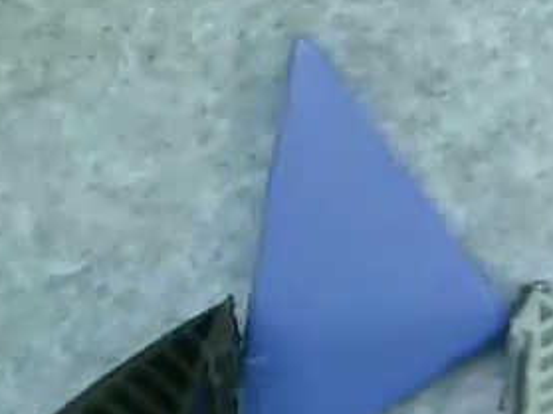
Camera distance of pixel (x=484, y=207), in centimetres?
12.1 cm
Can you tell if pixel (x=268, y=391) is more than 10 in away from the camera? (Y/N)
N
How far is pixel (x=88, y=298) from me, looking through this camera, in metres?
0.133 m
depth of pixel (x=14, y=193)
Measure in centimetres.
13.3 cm
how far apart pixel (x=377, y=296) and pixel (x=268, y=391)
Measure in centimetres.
2.1 cm
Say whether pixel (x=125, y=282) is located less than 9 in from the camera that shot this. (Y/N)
Y
